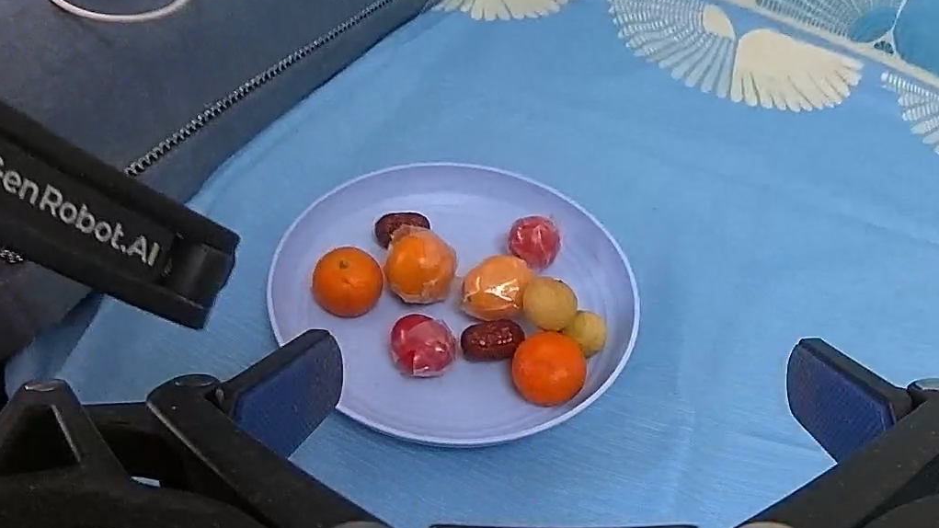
**Which of the wrinkled brown date at (x=486, y=340) and the blue cloth at (x=762, y=228) is at the front, depth-wise?**
The wrinkled brown date is in front.

**Does the plate stretch wider than 50 cm? Answer yes or no.**
No.

